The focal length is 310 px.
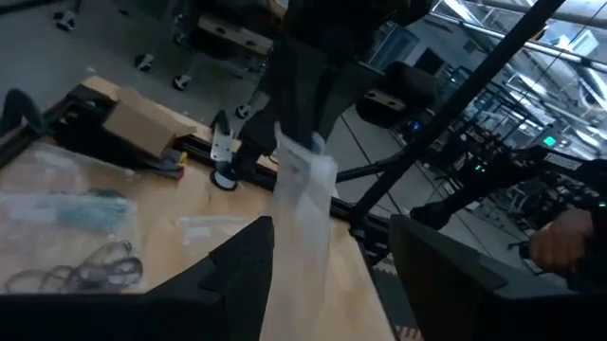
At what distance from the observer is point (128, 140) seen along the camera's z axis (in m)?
0.517

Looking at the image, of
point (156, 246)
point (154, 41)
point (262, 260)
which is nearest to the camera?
point (262, 260)

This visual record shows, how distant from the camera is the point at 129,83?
7.244ft

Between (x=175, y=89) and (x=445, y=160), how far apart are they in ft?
14.904

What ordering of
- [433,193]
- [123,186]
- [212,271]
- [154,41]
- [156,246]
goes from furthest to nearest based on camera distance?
[433,193] > [154,41] > [123,186] > [156,246] > [212,271]

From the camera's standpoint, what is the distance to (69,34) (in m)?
2.292

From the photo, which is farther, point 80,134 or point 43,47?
point 43,47

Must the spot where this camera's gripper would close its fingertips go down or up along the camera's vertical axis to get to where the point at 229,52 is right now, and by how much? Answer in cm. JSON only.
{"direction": "up", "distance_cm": 10.6}

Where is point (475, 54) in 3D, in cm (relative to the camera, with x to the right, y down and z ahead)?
(269.3, -188.0, 481.5)

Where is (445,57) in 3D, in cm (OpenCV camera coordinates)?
(226.5, -187.9, 494.1)

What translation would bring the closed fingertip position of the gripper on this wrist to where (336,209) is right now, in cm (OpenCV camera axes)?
(7.9, 8.7, 78.0)

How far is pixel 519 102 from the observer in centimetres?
480.1

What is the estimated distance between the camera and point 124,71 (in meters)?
2.325

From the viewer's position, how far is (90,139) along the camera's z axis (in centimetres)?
53.8

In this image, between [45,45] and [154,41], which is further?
[154,41]

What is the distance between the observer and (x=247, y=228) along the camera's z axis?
92mm

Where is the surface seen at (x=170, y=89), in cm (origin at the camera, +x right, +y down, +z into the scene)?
(-111.0, -68.7, 250.6)

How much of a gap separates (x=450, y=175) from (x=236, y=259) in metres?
5.686

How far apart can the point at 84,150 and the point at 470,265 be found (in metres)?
0.629

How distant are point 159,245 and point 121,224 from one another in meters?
0.064

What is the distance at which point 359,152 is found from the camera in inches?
162.96

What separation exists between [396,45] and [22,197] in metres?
5.380

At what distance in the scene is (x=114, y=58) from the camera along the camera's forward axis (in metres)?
2.388

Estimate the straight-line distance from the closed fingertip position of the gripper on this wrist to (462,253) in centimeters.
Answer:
4.5

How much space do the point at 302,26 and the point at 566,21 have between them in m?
5.308

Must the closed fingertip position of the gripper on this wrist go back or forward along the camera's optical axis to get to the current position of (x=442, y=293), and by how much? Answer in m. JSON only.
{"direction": "back", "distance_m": 0.036}

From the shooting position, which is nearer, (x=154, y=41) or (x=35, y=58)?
(x=35, y=58)
